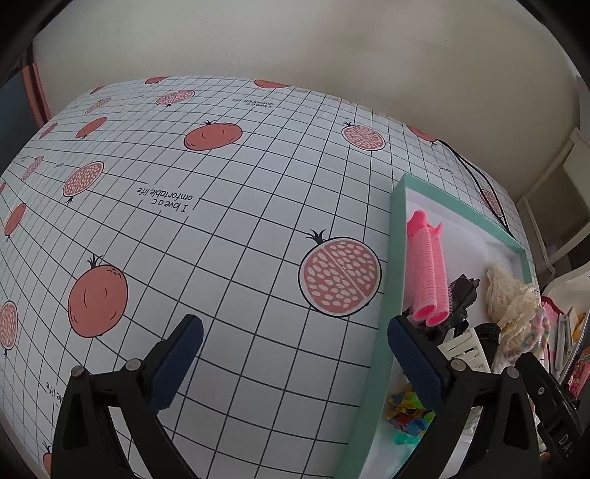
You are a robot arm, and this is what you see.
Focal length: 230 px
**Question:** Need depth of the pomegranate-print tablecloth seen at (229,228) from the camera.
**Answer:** Approximately 17.4 centimetres.

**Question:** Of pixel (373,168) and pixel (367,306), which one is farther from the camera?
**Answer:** Pixel (373,168) is the more distant one.

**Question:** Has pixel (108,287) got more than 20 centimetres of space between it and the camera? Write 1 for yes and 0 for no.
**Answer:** 0

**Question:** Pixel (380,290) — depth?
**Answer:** Roughly 16.7 centimetres from the viewpoint.

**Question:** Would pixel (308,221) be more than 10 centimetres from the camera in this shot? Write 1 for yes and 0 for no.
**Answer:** 1

